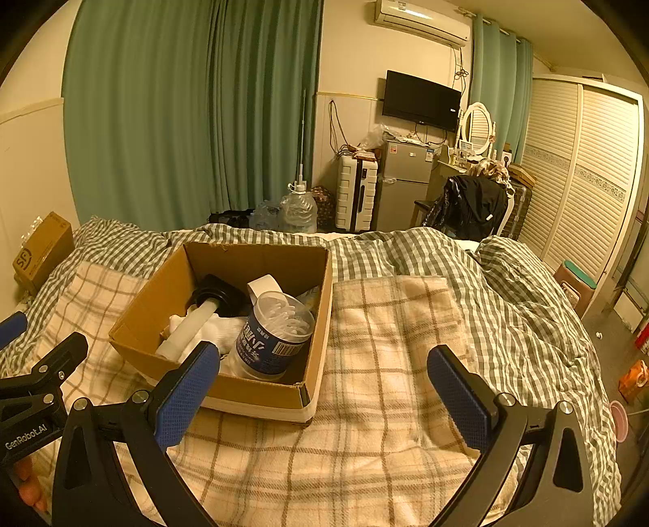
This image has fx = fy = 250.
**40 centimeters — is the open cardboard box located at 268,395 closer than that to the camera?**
Yes.

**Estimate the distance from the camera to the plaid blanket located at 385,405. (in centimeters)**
24 centimeters.

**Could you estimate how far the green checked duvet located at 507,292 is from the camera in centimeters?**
41 centimeters.

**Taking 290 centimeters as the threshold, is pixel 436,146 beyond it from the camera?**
No.

